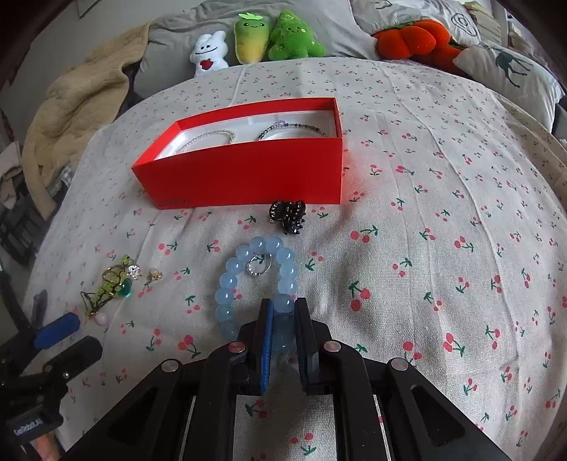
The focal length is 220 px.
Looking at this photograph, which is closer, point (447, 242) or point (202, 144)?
point (447, 242)

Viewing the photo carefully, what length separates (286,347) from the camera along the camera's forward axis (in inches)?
4.17

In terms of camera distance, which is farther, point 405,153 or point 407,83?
point 407,83

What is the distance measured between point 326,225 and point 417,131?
188mm

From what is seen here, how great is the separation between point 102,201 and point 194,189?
0.19m

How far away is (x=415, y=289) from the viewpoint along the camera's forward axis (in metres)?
0.11

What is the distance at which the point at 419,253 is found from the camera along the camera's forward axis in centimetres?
12.3

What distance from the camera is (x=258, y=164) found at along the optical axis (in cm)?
13.9

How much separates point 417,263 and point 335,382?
9.4 cm

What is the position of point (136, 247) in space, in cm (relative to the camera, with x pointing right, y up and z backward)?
(-13.6, 0.2, -16.8)

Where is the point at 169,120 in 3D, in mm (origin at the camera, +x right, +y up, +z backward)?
(-231, 259, -339)

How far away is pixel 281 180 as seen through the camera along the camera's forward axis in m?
0.15

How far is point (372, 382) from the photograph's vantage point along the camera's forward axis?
2.51 inches

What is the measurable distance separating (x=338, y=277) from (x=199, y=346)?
0.09 meters

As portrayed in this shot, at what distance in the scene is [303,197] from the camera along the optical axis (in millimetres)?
161

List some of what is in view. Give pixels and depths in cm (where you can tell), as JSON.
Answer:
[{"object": "red box", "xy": [248, 177], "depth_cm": 15.1}, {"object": "small ring", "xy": [259, 266]}, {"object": "blue bead bracelet", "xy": [230, 284]}]

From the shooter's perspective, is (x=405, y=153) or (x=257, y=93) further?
(x=257, y=93)

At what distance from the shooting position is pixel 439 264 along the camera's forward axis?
0.12 meters
